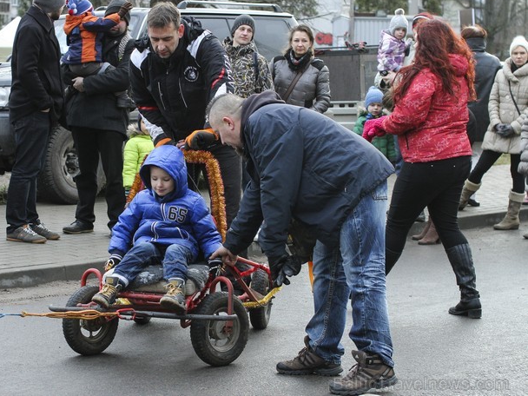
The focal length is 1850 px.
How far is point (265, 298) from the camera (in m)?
12.16
